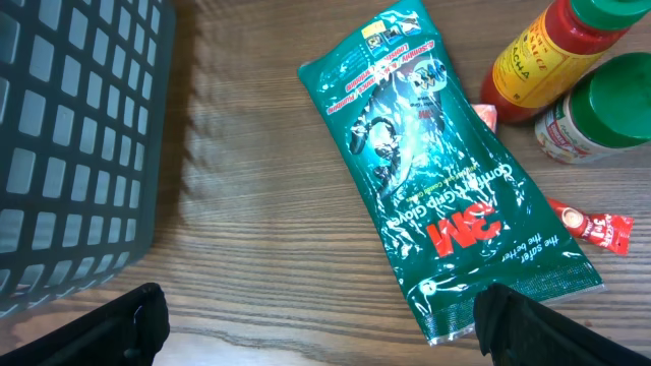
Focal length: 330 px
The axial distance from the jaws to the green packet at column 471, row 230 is 15.7 centimetres.
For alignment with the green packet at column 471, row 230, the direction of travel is right.
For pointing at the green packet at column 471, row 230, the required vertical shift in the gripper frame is down.
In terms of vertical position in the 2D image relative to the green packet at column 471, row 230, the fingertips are further down.
